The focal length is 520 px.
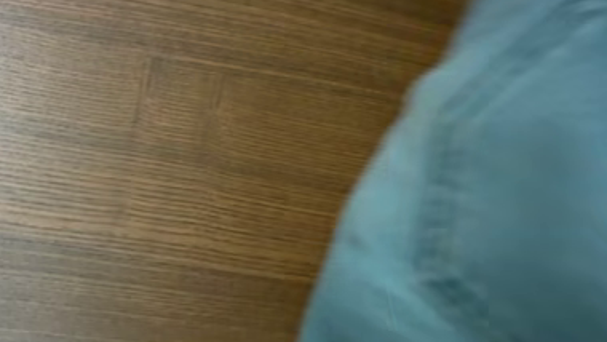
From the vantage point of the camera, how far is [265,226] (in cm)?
27.9

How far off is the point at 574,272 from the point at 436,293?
3.50 inches

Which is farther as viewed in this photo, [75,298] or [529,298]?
[529,298]

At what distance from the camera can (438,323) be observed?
0.298 meters

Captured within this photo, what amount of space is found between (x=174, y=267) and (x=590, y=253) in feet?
0.807

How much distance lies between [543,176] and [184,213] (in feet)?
0.681

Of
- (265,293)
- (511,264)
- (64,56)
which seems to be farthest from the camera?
(511,264)

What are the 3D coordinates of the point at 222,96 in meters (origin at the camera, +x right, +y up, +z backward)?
(-0.042, 0.038, -0.273)

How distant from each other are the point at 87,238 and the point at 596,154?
29.4 cm

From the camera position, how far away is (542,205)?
30.8cm

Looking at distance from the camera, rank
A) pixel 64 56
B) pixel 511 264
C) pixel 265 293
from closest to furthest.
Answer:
pixel 64 56, pixel 265 293, pixel 511 264

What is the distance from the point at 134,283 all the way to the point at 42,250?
49 millimetres

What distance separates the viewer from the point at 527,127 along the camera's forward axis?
305 millimetres

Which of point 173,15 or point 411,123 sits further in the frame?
point 411,123

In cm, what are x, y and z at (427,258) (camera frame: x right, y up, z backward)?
(7.0, -5.0, -29.6)

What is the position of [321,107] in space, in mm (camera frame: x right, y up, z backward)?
(9, 33, -283)

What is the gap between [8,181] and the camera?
0.828ft

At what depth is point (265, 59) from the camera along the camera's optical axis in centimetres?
27.7

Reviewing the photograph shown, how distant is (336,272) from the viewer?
0.941 ft

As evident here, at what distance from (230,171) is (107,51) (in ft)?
0.281

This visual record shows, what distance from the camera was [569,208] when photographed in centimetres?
31.2

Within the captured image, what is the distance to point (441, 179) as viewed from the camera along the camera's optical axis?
297 mm

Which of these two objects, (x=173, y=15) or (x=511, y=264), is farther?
(x=511, y=264)
